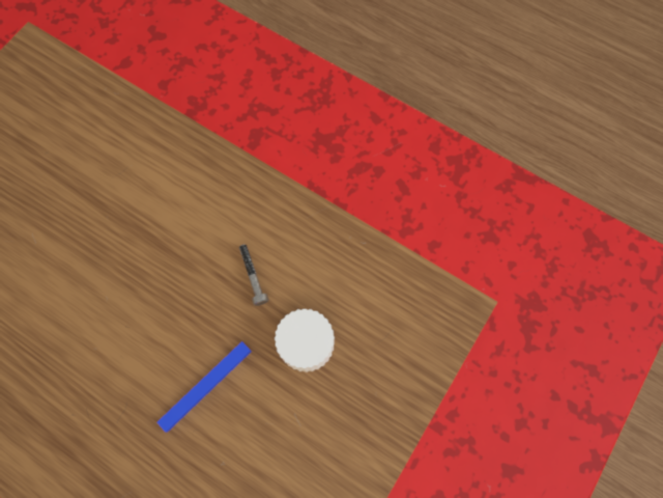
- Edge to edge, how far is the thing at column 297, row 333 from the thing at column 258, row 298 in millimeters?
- approx. 20 mm
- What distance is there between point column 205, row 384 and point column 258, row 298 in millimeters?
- approx. 66 mm
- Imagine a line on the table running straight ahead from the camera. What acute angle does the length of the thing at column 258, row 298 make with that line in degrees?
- approx. 18 degrees
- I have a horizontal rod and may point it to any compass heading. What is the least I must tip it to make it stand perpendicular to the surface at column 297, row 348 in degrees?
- approx. 90 degrees
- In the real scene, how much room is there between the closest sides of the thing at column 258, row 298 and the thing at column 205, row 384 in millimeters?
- approx. 26 mm
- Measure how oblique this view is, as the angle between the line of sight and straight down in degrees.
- approx. 18 degrees
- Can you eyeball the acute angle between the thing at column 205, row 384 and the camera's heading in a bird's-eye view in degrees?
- approx. 47 degrees
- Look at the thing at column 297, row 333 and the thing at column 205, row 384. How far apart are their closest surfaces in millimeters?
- approx. 19 mm
